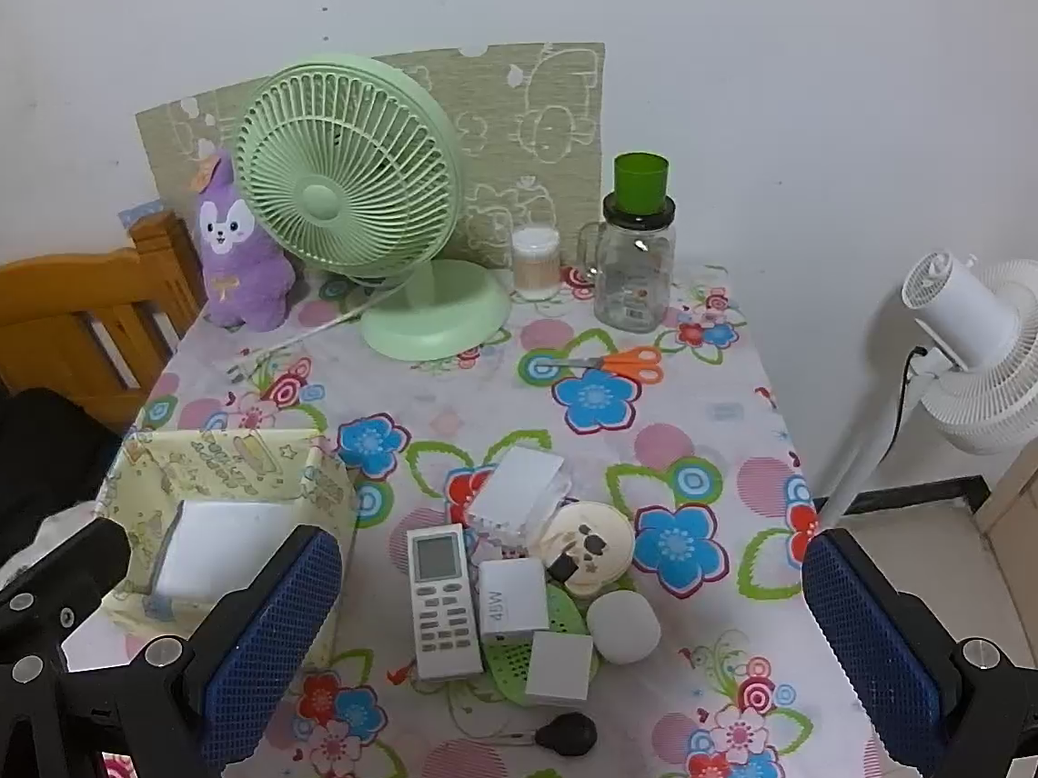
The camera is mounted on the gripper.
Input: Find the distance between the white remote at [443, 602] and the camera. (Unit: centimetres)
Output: Around 36.8 centimetres.
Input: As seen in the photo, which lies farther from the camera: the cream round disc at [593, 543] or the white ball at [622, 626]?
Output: The cream round disc, I'd say.
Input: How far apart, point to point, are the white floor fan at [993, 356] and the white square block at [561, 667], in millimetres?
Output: Roughly 643 millimetres.
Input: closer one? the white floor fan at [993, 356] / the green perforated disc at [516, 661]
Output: The green perforated disc is in front.
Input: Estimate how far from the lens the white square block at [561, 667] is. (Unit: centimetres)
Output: About 32.1 centimetres from the camera.
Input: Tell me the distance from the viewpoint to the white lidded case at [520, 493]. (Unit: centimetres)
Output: Close to 42.3 centimetres.
